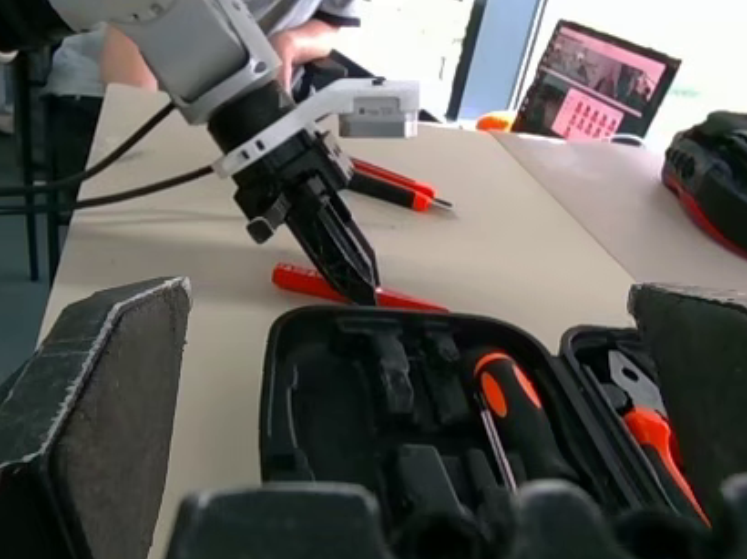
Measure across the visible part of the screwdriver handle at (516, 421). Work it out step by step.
True size ≈ 2.2 cm
Endpoints: (500, 430), (544, 408)
Apparent size = √((544 - 500)² + (430 - 408)²) = 49 px
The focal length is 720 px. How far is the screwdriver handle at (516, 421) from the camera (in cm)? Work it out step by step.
Distance from the camera = focal length · true size / apparent size = 720 · 2.2 / 49 = 32.3 cm
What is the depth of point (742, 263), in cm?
57.8
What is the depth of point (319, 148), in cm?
38.7
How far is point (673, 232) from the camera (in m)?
0.61
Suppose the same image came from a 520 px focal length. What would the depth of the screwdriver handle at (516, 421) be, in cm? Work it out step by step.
Distance from the camera = focal length · true size / apparent size = 520 · 2.2 / 49 = 23.3 cm
